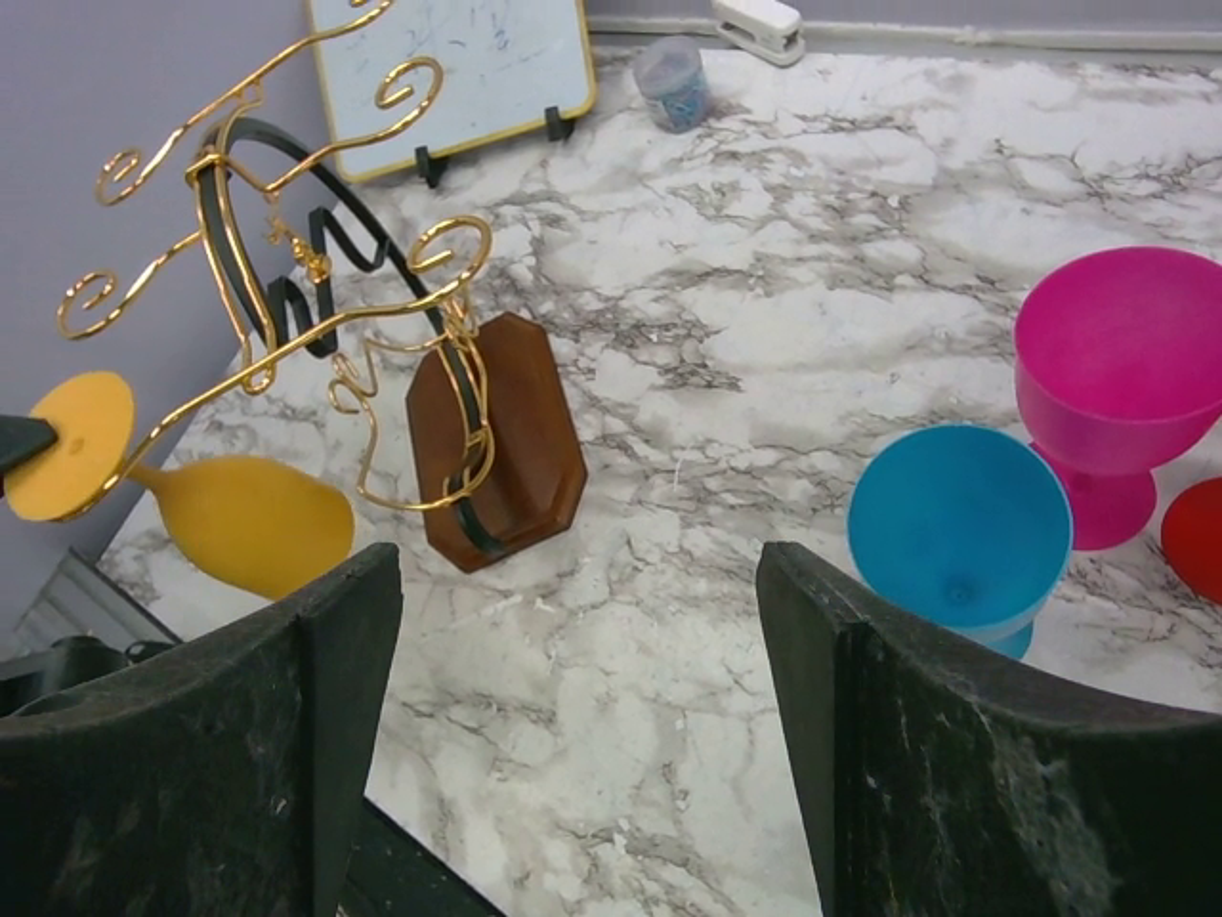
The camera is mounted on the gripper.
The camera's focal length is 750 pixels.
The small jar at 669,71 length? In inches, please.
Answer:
3.2
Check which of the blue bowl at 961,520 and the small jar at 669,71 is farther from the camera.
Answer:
small jar
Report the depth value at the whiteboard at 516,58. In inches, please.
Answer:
28.0
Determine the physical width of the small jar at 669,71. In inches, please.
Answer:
2.2
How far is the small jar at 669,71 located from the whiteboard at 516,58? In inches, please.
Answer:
6.5
